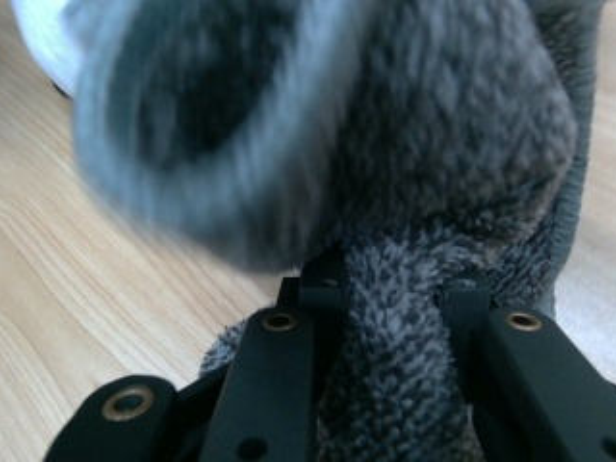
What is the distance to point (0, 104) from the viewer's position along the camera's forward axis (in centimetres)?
25.5

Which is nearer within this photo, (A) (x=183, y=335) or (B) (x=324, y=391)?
(B) (x=324, y=391)

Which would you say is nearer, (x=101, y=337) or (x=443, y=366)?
(x=443, y=366)

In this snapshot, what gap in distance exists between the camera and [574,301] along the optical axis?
0.438ft

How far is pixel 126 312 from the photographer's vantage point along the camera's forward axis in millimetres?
179

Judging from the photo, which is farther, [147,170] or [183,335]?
[183,335]

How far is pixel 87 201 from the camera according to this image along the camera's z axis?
0.685ft

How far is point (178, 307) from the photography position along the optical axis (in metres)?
0.174

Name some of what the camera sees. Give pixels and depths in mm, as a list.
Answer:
- grey fuzzy cloth [436, 174]: 77 mm

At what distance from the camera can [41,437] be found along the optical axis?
169 millimetres

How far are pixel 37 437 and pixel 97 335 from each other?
0.042m

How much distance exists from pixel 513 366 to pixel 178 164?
0.060 m

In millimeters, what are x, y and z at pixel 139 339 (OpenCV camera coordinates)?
(-67, 44, 173)

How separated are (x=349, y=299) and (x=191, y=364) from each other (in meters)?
0.106

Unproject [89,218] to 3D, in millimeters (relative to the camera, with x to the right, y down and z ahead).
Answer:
(-102, -6, 204)

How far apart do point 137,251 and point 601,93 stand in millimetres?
205

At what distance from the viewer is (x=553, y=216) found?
0.319ft

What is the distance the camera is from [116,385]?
0.063 metres
